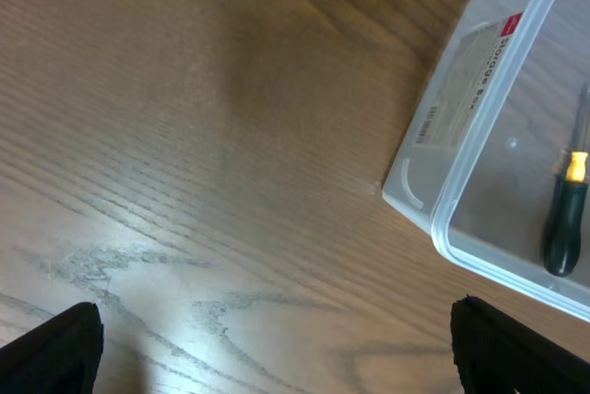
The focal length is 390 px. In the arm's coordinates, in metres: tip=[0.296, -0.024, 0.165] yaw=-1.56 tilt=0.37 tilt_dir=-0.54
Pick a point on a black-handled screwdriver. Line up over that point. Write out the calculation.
Black-handled screwdriver: at (562, 239)
Going straight down, the gripper lands at: (237, 193)
Offset right in the picture ≈ 0.254 m
Offset up in the picture ≈ -0.039 m
Picture right, in the arm's axes = (cos(yaw), sin(yaw)) = (cos(-1.56), sin(-1.56)) = (0.011, -1.000)
Picture up, in the arm's axes = (-sin(yaw), cos(yaw)) = (1.000, 0.011)
Move = offset right × picture right + offset up × picture up = 0.254 × (0.011, -1.000) + (-0.039) × (1.000, 0.011) = (-0.036, -0.254) m
Goal = tip + move = (0.296, -0.024) + (-0.036, -0.254) = (0.260, -0.278) m
Length of the move = √((-0.036)² + (-0.254)²) = 0.257 m
Lined up to begin with (within 0.02 m)? 0.257 ≥ 0.02, so no
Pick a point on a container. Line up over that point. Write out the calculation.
Container: at (562, 30)
Going straight down, the gripper lands at: (237, 193)
Offset right in the picture ≈ 0.246 m
Offset up in the picture ≈ 0.122 m
Picture right, in the arm's axes = (cos(yaw), sin(yaw)) = (cos(-1.56), sin(-1.56)) = (0.011, -1.000)
Picture up, in the arm's axes = (-sin(yaw), cos(yaw)) = (1.000, 0.011)
Move = offset right × picture right + offset up × picture up = 0.246 × (0.011, -1.000) + 0.122 × (1.000, 0.011) = (0.125, -0.245) m
Goal = tip + move = (0.296, -0.024) + (0.125, -0.245) = (0.421, -0.269) m
Length of the move = √(0.125² + (-0.245)²) = 0.275 m
Lined up to begin with (within 0.02 m)? 0.275 ≥ 0.02, so no
